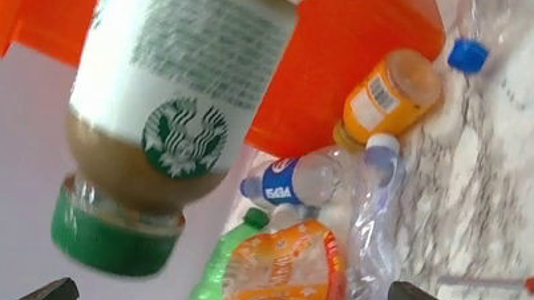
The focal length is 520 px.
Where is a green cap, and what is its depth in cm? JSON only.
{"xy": [110, 247], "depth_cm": 15.4}
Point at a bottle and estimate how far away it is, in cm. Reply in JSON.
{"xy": [190, 31], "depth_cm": 12.8}
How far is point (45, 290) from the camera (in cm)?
13.5
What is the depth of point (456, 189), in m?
0.443
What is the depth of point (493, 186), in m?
0.410
